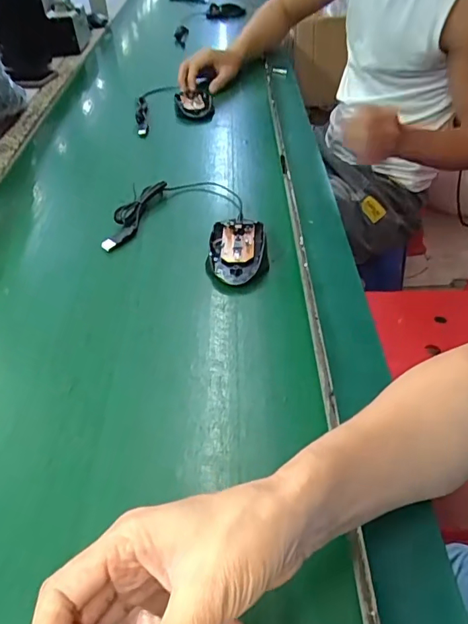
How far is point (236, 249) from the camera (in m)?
0.537
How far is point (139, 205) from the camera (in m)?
0.606
